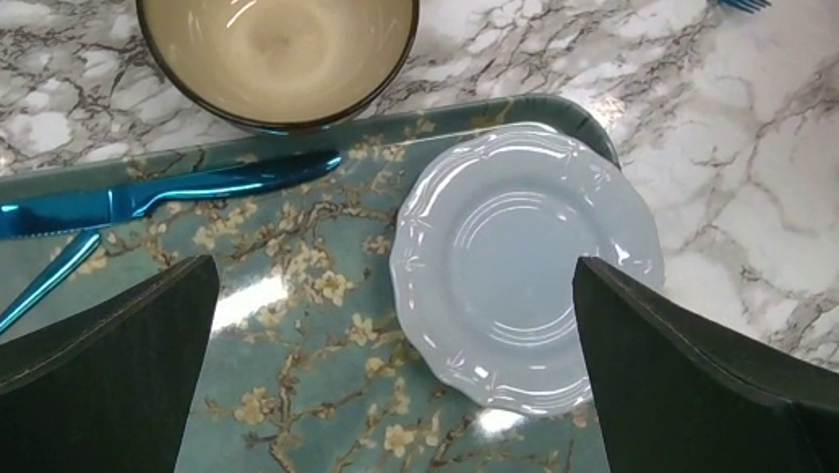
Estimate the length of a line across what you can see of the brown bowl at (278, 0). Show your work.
Actual span ≈ 12.8 cm
Opposite edges: (137, 1), (417, 1)
Apparent span = 417 - 137 = 280 px
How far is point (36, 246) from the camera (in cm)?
31.2
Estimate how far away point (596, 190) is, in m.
0.349
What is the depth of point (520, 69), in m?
0.380
